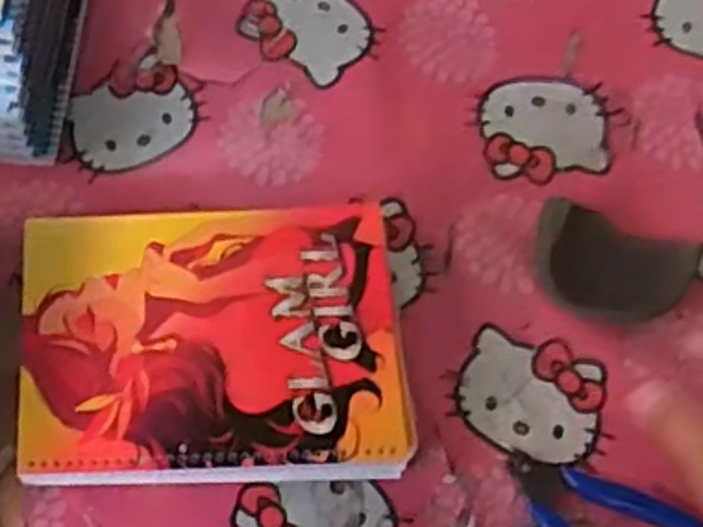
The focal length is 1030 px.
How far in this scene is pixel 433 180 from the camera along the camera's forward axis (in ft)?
2.108

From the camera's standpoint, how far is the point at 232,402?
1.743 feet

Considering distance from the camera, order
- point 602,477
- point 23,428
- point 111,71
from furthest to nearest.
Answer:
1. point 111,71
2. point 602,477
3. point 23,428

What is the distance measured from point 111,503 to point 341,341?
0.495 ft

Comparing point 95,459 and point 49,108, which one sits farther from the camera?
point 49,108

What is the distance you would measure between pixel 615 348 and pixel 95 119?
13.18 inches

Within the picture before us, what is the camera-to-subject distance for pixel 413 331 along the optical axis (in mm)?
602

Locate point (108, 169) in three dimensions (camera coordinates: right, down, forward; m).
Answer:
(-0.149, -0.057, 0.619)

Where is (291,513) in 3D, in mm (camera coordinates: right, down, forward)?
(-33, 134, 546)

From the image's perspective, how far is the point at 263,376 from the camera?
1.775 ft

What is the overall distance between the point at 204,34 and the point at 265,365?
238mm

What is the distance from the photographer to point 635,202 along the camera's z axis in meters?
0.653

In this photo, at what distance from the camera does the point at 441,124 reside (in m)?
0.662

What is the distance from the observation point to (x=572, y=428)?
58.7 centimetres

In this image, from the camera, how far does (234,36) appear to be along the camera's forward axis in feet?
2.188

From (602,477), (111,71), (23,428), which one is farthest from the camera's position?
(111,71)

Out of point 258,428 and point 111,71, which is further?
point 111,71

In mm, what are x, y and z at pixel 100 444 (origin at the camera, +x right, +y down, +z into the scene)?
(-129, 93, 513)

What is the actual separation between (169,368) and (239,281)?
0.205 feet

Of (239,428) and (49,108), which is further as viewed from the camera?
(49,108)

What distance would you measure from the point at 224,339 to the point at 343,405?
7.2 centimetres

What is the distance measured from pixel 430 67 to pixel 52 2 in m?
0.238

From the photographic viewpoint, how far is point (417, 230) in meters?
0.626
